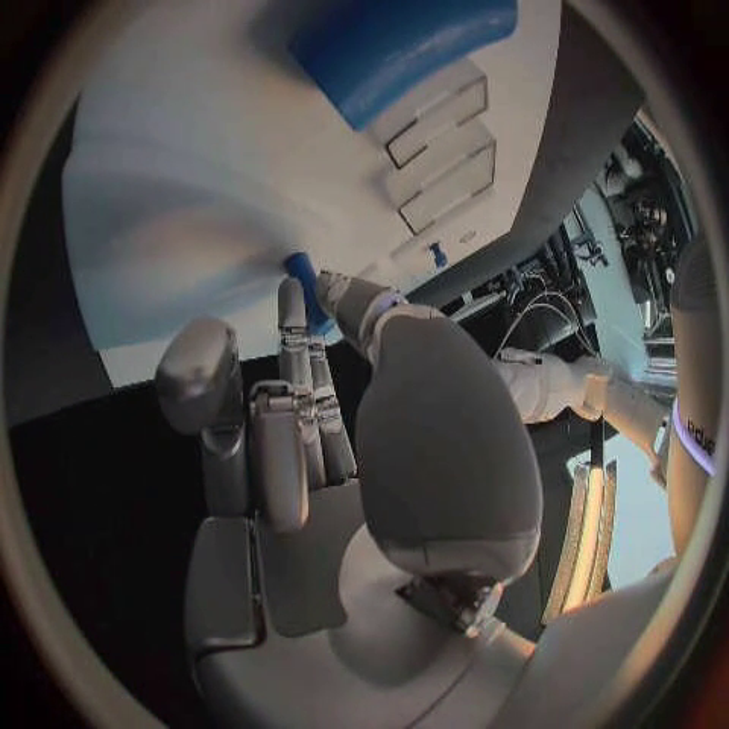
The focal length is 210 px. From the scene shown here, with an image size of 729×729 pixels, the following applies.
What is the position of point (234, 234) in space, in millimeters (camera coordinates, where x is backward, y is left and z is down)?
(-88, 67, -56)

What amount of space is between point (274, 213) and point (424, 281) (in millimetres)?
276

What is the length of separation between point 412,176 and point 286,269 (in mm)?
96

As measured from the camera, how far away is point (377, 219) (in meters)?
0.133

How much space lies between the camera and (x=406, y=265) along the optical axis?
0.702ft

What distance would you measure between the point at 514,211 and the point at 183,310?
0.357 meters

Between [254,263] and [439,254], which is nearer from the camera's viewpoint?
[254,263]

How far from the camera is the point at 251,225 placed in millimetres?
90

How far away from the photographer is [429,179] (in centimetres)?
9.3

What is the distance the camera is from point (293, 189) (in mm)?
84

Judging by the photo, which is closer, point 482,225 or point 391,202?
point 391,202

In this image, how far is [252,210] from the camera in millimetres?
82

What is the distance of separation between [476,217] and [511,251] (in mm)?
294

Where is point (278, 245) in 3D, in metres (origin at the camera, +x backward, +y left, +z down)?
(-0.114, 0.051, -0.060)

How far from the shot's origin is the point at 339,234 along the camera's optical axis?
0.132 m

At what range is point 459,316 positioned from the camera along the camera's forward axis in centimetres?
148.5

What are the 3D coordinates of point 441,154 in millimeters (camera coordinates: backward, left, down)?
(-78, -42, -86)

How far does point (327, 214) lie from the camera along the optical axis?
11.0 centimetres

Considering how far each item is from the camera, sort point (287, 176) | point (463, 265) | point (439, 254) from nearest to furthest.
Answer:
point (287, 176), point (439, 254), point (463, 265)

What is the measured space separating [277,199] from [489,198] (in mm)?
189

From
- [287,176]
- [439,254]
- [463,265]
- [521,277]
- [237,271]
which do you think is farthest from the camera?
[521,277]

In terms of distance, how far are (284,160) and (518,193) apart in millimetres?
235
